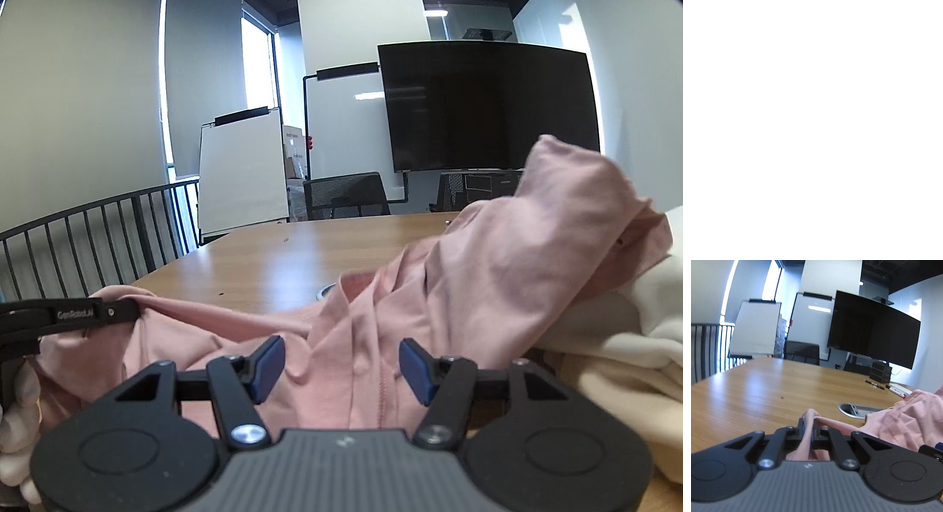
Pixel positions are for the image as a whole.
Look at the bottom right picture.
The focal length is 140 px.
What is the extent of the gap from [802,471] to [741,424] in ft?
0.740

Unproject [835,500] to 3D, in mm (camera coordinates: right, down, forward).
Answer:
(7, 40, 38)

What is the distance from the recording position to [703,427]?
0.619ft

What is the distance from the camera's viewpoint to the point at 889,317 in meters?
1.374

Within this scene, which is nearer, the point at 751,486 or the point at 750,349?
the point at 751,486

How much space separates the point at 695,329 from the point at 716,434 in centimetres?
161.6

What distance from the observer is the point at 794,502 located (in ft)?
0.121

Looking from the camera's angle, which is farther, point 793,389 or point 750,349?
point 750,349

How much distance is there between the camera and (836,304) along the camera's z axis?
1.351m

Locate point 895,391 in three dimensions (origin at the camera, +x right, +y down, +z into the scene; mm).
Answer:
(384, 25, 626)

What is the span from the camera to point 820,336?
1542 mm

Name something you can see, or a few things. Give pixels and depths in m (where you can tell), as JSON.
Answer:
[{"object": "cable port", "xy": [855, 412]}, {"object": "wooden table", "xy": [750, 395], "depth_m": 0.343}]

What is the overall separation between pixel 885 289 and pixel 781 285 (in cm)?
259.2

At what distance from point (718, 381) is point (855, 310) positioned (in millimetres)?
1471

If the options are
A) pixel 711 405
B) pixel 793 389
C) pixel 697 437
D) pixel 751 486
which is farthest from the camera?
pixel 793 389

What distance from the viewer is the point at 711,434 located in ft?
0.599

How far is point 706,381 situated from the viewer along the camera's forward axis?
365mm

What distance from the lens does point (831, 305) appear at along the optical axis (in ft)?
4.902
